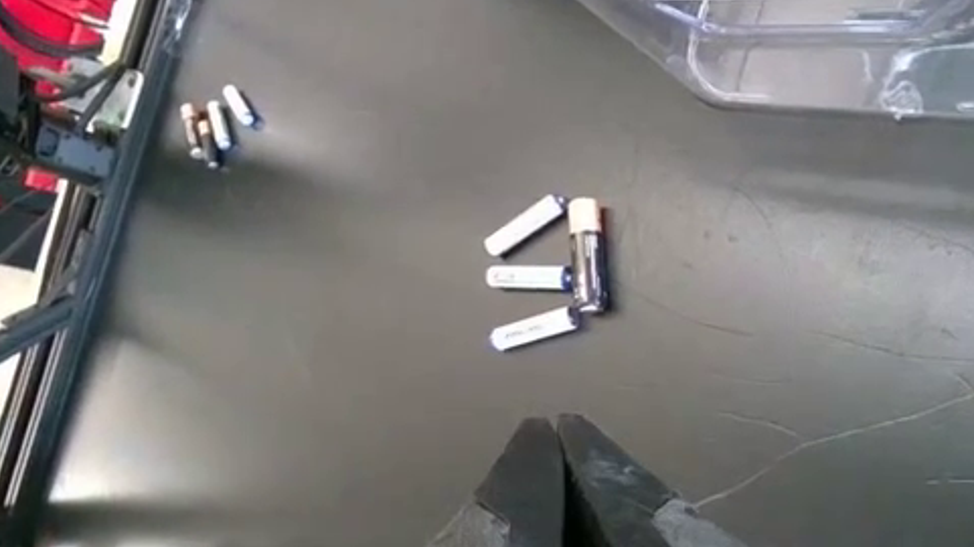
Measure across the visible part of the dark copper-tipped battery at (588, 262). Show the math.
Real size ≈ 5.0 cm
Edge pixels: (584, 198), (592, 312)
Size in pixels = √((592 - 584)² + (312 - 198)²) = 114 px
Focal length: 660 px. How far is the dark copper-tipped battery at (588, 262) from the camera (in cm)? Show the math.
Distance from the camera = focal length · real size / size in pixels = 660 · 5.0 / 114 = 28.9 cm
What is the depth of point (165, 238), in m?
0.54
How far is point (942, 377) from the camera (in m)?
0.21
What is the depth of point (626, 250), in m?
0.28
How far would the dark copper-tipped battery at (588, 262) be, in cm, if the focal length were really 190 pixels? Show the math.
Distance from the camera = focal length · real size / size in pixels = 190 · 5.0 / 114 = 8.3 cm
